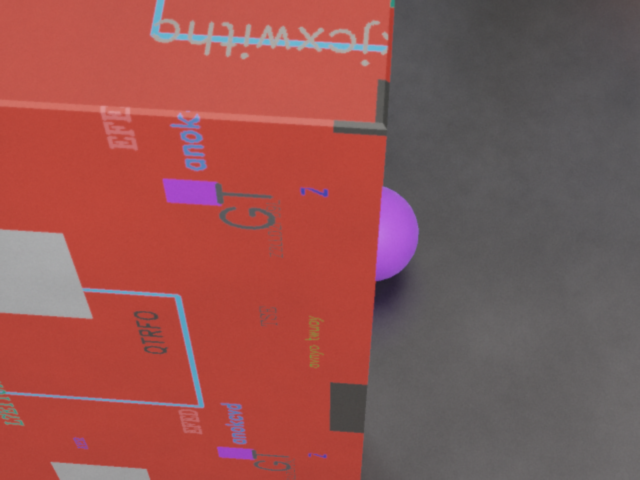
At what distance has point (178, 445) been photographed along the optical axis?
0.346 meters

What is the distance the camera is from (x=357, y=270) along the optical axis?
9.90 inches

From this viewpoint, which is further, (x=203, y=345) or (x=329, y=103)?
(x=203, y=345)

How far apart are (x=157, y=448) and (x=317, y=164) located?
0.511 feet

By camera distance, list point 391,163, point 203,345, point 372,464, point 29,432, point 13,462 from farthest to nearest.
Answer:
1. point 391,163
2. point 372,464
3. point 13,462
4. point 29,432
5. point 203,345

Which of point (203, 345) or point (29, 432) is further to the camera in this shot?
point (29, 432)

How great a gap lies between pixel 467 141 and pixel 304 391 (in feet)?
0.888

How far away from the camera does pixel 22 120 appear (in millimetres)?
215

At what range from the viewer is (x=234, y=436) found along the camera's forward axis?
1.105 feet

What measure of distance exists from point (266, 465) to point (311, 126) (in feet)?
0.552

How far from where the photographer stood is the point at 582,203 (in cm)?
53.8

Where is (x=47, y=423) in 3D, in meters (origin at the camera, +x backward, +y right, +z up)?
(-0.339, -0.075, -0.051)

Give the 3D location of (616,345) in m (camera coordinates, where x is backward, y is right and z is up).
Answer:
(-0.503, 0.121, -0.043)

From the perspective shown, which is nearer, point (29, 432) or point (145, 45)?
point (145, 45)

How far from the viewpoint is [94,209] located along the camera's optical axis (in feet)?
0.783

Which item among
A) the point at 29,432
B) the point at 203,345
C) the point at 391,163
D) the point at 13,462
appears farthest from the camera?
the point at 391,163

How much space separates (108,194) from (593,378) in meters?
0.309

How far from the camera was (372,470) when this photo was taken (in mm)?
476

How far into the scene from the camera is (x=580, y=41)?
0.584m

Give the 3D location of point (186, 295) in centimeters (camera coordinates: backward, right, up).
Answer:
(-26.7, -2.9, -1.2)

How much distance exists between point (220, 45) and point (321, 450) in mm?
156

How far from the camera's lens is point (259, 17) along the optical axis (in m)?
0.220

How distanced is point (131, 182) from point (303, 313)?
58mm
